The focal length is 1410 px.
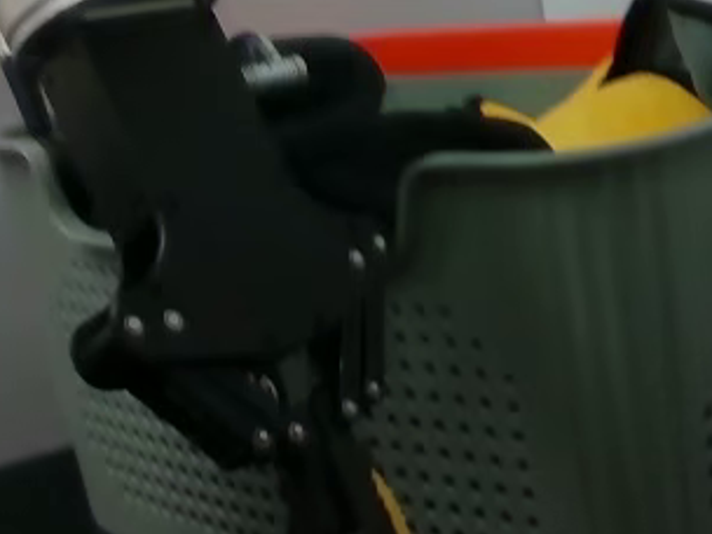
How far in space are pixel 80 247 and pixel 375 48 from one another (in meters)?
0.252

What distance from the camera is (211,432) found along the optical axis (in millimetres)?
367

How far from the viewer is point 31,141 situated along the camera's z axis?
0.603 meters

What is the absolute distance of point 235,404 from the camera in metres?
0.364

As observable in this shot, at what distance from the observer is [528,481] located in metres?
0.464

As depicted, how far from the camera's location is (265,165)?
37.7cm

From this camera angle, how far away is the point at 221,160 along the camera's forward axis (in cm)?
37.1

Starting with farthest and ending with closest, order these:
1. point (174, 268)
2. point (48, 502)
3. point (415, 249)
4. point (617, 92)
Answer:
point (48, 502)
point (617, 92)
point (415, 249)
point (174, 268)

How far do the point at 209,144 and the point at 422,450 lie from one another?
0.162 m

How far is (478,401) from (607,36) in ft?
0.959

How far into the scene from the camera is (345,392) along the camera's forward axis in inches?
14.80

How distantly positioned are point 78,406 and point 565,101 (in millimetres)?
275

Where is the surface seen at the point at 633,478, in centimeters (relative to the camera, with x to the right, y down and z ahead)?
(8.7, 6.7, 44.8)

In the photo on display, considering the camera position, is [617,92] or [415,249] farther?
[617,92]

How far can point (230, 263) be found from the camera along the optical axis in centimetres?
36.4

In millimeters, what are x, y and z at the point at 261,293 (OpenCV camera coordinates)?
(-24, 7, 366)

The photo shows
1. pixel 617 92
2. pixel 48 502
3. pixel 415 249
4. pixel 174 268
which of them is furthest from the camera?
pixel 48 502

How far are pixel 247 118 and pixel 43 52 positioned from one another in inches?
2.12

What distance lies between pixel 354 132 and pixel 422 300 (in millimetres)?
68

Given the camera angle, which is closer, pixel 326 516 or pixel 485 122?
pixel 326 516

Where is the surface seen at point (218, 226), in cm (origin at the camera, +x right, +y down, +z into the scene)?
(-3.4, -1.1, 36.5)

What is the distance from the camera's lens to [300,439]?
0.366 metres
